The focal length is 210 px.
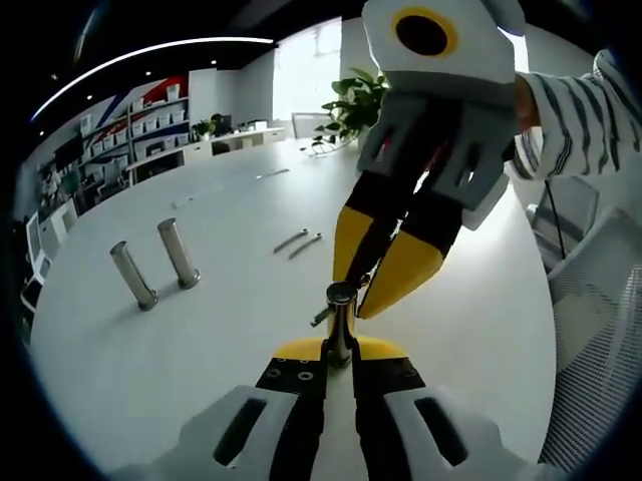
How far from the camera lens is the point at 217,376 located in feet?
0.333

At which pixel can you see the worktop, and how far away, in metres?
(231, 330), 0.134 metres

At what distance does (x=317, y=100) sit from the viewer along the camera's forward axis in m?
2.860

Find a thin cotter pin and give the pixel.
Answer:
(319, 317)

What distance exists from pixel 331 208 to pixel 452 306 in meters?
0.216

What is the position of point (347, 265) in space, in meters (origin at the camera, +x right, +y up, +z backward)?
(0.007, -0.011, -0.101)

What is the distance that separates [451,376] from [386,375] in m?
0.080

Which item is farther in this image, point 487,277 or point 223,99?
point 223,99

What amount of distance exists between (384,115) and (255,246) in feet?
0.613

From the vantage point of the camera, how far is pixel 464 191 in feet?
0.257

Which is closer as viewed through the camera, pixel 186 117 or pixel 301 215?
pixel 301 215

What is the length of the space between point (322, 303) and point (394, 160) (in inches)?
4.66

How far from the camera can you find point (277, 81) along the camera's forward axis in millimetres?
3173

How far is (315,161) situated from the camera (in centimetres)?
59.3

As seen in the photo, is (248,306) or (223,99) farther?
(223,99)

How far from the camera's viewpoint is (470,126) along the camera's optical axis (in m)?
0.077

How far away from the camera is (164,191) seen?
1.367 ft

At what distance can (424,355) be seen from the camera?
12.2 centimetres

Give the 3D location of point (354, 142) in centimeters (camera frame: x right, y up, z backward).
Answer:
(9.8, 47.4, -91.2)
